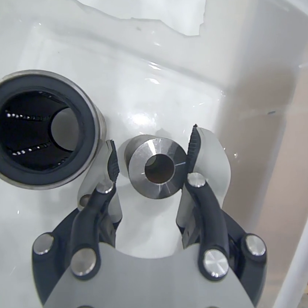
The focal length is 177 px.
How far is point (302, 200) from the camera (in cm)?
8.5
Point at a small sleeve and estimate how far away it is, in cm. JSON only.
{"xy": [163, 151], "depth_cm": 10.5}
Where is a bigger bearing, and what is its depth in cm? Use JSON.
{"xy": [86, 127], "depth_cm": 7.8}
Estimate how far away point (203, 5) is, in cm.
16.0
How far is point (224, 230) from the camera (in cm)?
6.8
